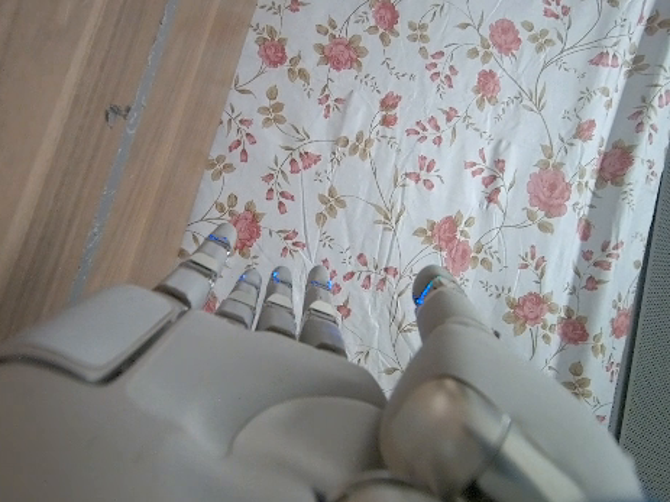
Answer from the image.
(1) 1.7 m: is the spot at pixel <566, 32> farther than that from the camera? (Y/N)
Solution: N
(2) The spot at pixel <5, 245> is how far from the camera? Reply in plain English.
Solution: 0.149 m, roughly.
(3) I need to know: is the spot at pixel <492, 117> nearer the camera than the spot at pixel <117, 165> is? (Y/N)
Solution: N
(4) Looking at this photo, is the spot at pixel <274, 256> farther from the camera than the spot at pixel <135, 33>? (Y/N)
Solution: Y
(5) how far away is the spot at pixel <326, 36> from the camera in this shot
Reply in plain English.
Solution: That's 0.581 m.
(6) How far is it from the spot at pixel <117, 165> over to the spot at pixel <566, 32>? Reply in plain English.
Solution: Close to 0.813 m.
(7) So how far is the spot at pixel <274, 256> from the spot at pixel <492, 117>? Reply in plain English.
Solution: That's roughly 0.470 m.
